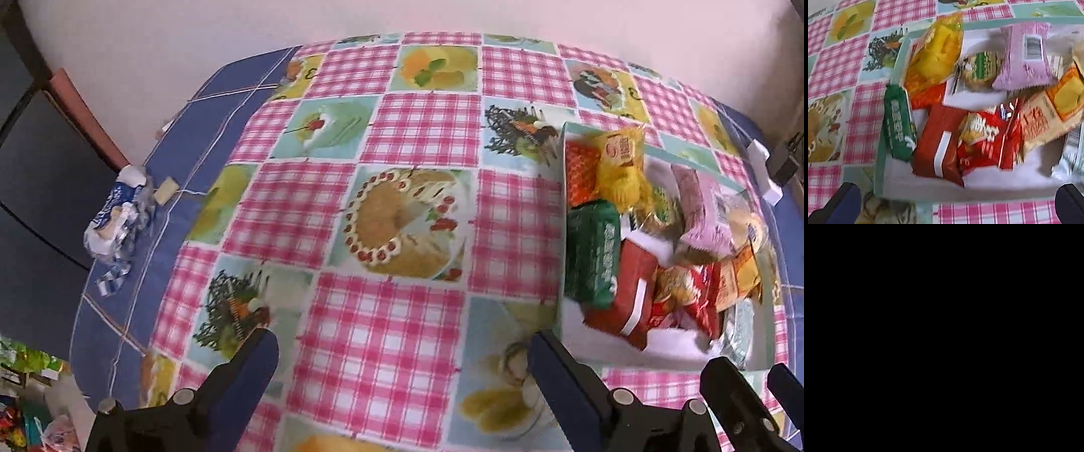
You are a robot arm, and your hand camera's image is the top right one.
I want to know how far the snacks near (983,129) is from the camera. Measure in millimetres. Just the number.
196

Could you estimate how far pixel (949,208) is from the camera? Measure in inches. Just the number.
8.6

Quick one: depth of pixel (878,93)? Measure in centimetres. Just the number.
32.0

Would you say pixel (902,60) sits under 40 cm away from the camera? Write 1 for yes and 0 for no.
1

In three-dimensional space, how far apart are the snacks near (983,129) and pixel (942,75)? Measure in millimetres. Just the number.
86

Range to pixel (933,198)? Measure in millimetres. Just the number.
224

